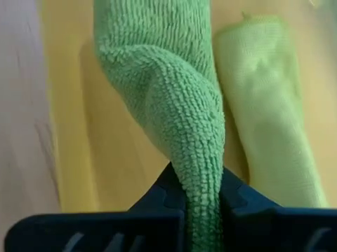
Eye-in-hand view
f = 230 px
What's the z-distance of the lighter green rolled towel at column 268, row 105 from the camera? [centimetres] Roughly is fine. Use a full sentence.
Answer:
As far as I can tell, the lighter green rolled towel at column 268, row 105 is 16 centimetres from the camera.
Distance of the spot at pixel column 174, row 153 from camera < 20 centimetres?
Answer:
Yes
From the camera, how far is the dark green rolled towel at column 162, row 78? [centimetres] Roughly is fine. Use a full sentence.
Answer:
The dark green rolled towel at column 162, row 78 sits 9 centimetres from the camera.
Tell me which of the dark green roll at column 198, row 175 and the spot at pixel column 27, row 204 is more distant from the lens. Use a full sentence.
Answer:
Of the dark green roll at column 198, row 175 and the spot at pixel column 27, row 204, the camera is farther from the spot at pixel column 27, row 204.
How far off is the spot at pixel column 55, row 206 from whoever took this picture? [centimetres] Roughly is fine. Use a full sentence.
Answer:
The camera sees the spot at pixel column 55, row 206 at a depth of 13 centimetres.
